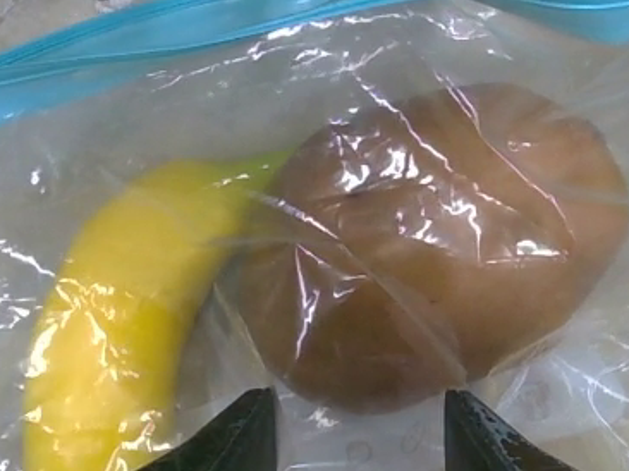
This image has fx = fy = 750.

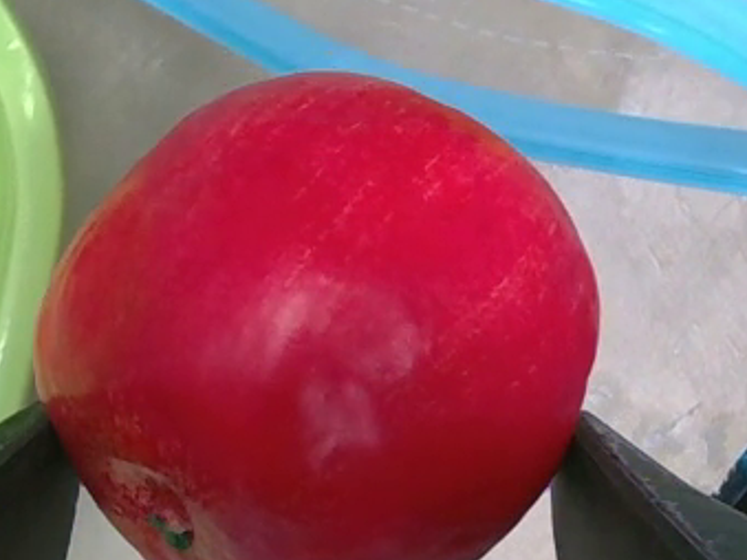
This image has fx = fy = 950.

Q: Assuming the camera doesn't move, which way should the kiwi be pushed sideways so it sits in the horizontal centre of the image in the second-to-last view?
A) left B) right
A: A) left
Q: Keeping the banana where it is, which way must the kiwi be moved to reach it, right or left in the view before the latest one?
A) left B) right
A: A) left
